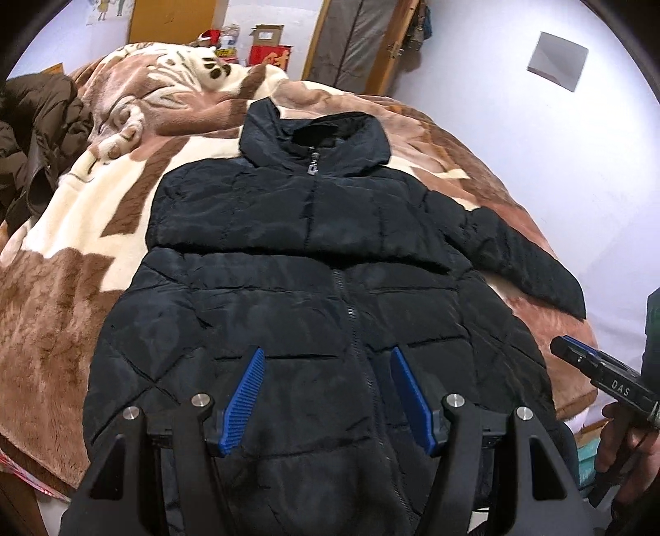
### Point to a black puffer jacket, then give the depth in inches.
(314, 264), 11 inches

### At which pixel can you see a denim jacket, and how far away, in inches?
denim jacket not found

